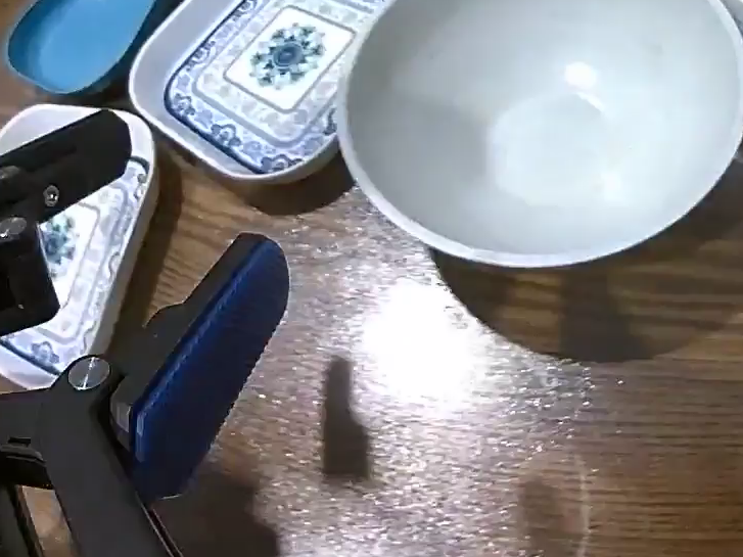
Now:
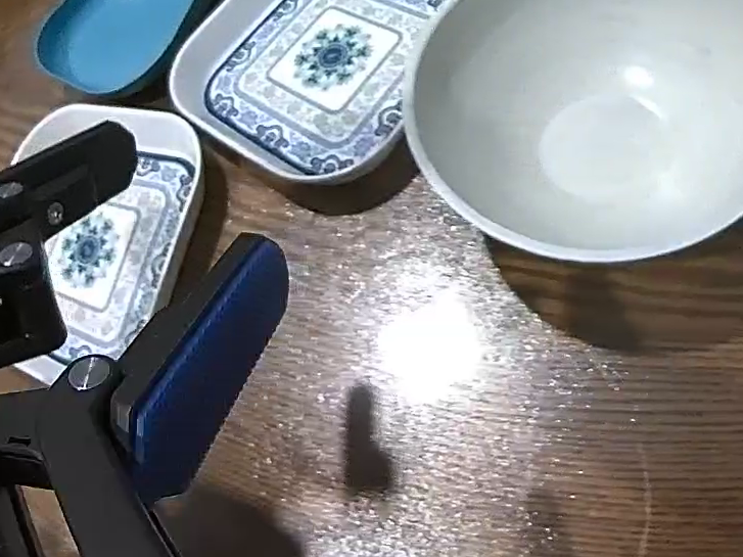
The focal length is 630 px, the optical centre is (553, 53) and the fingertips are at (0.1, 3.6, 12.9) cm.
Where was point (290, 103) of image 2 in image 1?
[245, 102]
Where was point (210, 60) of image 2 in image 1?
[170, 60]
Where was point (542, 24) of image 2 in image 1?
[486, 21]
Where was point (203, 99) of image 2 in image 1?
[162, 99]
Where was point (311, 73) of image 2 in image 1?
[265, 72]
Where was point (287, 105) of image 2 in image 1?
[242, 104]
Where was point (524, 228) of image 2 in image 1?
[457, 232]
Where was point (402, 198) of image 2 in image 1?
[347, 198]
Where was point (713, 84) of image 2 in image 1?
[663, 82]
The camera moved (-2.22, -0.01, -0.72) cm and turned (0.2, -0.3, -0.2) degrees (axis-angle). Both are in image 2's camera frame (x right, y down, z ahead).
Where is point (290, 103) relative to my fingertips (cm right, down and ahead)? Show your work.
In image 1: (245, 102)
Lens distortion: too large to triangulate
Estimated depth ≈ 29.7 cm
Right of the camera ≈ -13.2 cm
Down from the camera ≈ 2.5 cm
From the fingertips = (right, down, depth) − fingertips = (-13.2, 2.5, 29.7) − (0.1, 3.6, 12.9) = (-13.3, -1.1, 16.8) cm
Would closing now pinch that exact spot? no
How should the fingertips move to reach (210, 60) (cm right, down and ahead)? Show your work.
In image 1: (170, 60)
Lens distortion: too large to triangulate
Estimated depth ≈ 31.0 cm
Right of the camera ≈ -18.9 cm
Down from the camera ≈ 0.4 cm
From the fingertips = (right, down, depth) − fingertips = (-18.9, 0.4, 31.0) − (0.1, 3.6, 12.9) = (-19.0, -3.2, 18.1) cm
Would closing now pinch that exact spot? no
